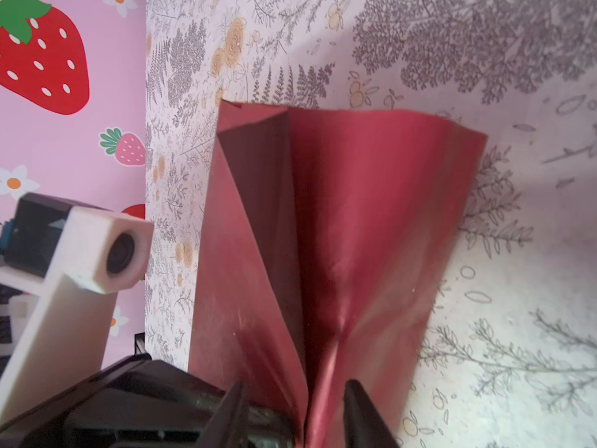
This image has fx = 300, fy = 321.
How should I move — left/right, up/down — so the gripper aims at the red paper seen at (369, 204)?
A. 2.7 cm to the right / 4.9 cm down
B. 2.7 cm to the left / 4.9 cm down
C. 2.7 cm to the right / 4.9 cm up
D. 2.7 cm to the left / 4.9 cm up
C
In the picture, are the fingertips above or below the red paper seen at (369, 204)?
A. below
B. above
A
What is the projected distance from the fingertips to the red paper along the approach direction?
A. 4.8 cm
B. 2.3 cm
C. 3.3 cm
C
